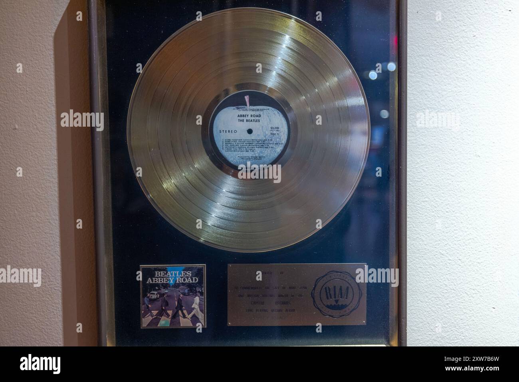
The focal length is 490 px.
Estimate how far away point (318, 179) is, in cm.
61.5
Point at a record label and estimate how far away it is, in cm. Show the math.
Position in the image: (249, 129)
Edge pixels: (209, 128), (289, 129)
Size in the image = sqrt((289 - 209)**2 + (129 - 128)**2) = 80 px
Real size ~ 10.0 cm
Distance = focal length * real size / size in the image = 490 * 10.0 / 80 = 61.2 cm
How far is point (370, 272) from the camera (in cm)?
62.2
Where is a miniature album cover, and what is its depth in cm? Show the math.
Position in the image: (173, 296)
Edge pixels: (140, 302), (204, 290)
Size in the image = sqrt((204 - 140)**2 + (302 - 290)**2) = 65 px
Real size ~ 8.2 cm
Distance = focal length * real size / size in the image = 490 * 8.2 / 65 = 61.8 cm
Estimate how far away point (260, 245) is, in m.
0.617
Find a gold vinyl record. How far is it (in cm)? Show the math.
Position in the image: (247, 126)
Edge pixels: (228, 10), (268, 249)
Size in the image = sqrt((268 - 228)**2 + (249 - 10)**2) = 242 px
Real size ~ 30.1 cm
Distance = focal length * real size / size in the image = 490 * 30.1 / 242 = 60.9 cm
